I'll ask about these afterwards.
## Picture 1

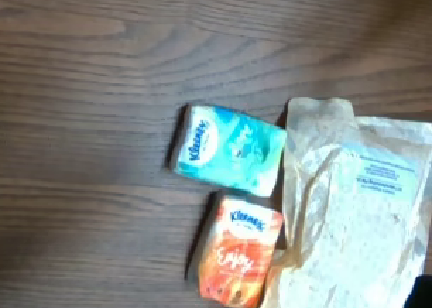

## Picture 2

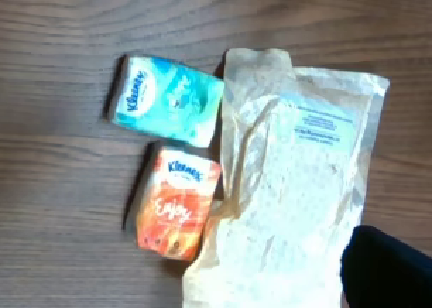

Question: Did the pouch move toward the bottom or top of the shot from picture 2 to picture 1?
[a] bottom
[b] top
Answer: a

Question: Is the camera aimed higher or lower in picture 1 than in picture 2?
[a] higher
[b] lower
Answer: a

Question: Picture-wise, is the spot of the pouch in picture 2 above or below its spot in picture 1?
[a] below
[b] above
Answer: b

